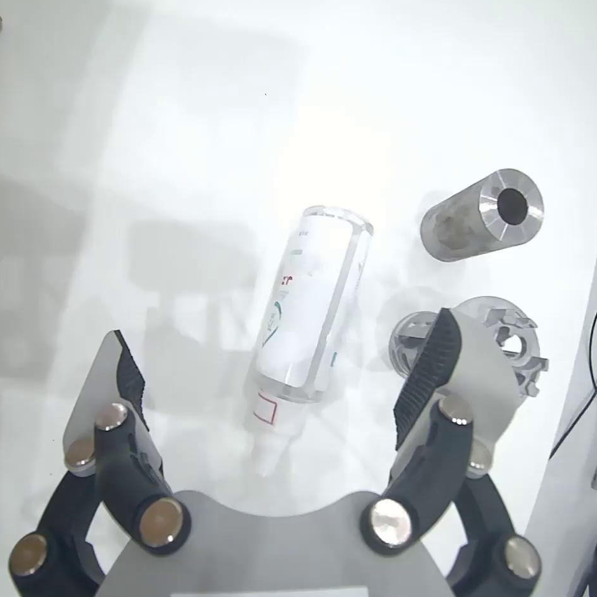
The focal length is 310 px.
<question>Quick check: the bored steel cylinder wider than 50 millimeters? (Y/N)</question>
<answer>N</answer>
